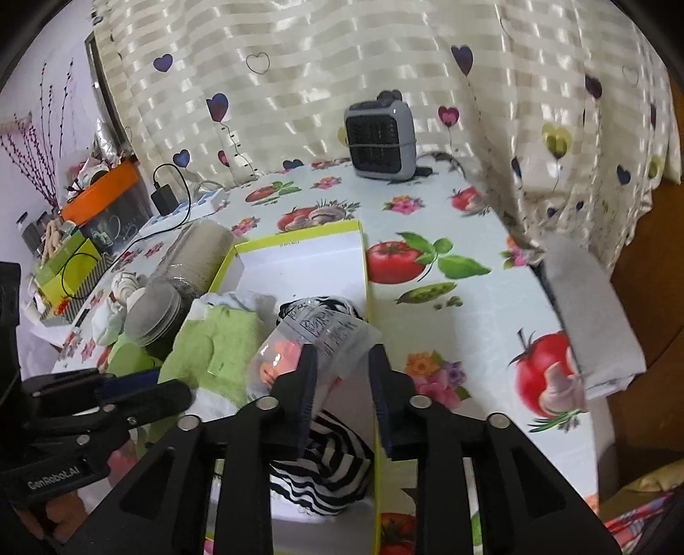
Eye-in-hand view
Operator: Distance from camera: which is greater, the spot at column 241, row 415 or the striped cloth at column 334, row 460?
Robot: the striped cloth at column 334, row 460
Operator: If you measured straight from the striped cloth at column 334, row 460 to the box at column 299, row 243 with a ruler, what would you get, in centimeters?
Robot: ~21.9 centimeters
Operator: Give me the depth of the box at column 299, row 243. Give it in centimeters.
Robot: ~28.1 centimeters
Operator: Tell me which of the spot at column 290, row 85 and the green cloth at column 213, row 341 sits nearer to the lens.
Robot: the green cloth at column 213, row 341
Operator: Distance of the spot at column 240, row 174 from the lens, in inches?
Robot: ~22.2 inches
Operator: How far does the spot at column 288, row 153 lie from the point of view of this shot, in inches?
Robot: ~20.6 inches
